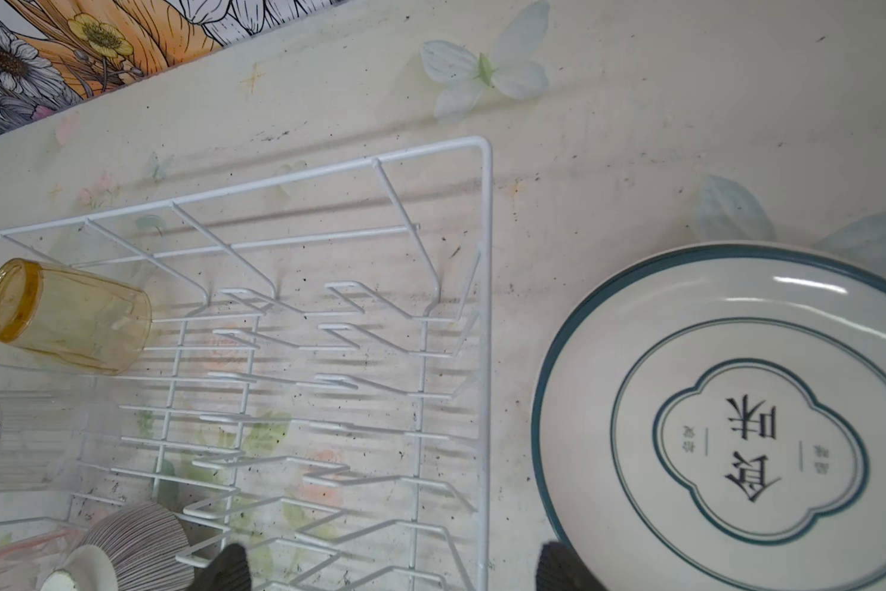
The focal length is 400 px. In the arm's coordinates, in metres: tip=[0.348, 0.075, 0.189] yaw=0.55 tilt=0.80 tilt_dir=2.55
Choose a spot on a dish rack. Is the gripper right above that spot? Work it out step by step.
Dish rack: pixel (303, 393)
Where the gripper would land: (499, 487)
Offset right in the picture ≈ -0.150 m
Offset up in the picture ≈ 0.063 m
Picture right, in the arm's axes = (cos(yaw), sin(yaw)) = (cos(0.55), sin(0.55)) = (0.853, 0.523)
Picture up, in the arm's axes = (-sin(yaw), cos(yaw)) = (-0.523, 0.853)
Move = offset right · picture right + offset up · picture up = -0.150 · (0.853, 0.523) + 0.063 · (-0.523, 0.853) = (-0.161, -0.025) m
Goal = tip + move = (0.348, 0.075) + (-0.161, -0.025) = (0.187, 0.050) m
Length of the move = √((-0.161)² + (-0.025)²) = 0.163 m
Lined up (within 0.02 m)? 0.163 ≥ 0.02, so no
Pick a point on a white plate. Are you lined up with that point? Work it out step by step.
White plate: pixel (756, 406)
Where the gripper would land: (499, 487)
Offset right in the picture ≈ 0.129 m
Offset up in the picture ≈ 0.040 m
Picture right, in the arm's axes = (cos(yaw), sin(yaw)) = (cos(0.55), sin(0.55)) = (0.853, 0.523)
Picture up, in the arm's axes = (-sin(yaw), cos(yaw)) = (-0.523, 0.853)
Move = offset right · picture right + offset up · picture up = 0.129 · (0.853, 0.523) + 0.040 · (-0.523, 0.853) = (0.089, 0.102) m
Goal = tip + move = (0.348, 0.075) + (0.089, 0.102) = (0.437, 0.177) m
Length of the move = √(0.089² + 0.102²) = 0.135 m
Lined up (within 0.02 m)? 0.135 ≥ 0.02, so no
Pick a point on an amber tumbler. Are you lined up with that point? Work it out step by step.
Amber tumbler: pixel (56, 311)
Where the gripper would land: (499, 487)
Offset right in the picture ≈ -0.324 m
Offset up in the picture ≈ 0.125 m
Picture right, in the arm's axes = (cos(yaw), sin(yaw)) = (cos(0.55), sin(0.55)) = (0.853, 0.523)
Picture up, in the arm's axes = (-sin(yaw), cos(yaw)) = (-0.523, 0.853)
Move = offset right · picture right + offset up · picture up = -0.324 · (0.853, 0.523) + 0.125 · (-0.523, 0.853) = (-0.342, -0.063) m
Goal = tip + move = (0.348, 0.075) + (-0.342, -0.063) = (0.006, 0.012) m
Length of the move = √((-0.342)² + (-0.063)²) = 0.348 m
Lined up (within 0.02 m)? 0.348 ≥ 0.02, so no
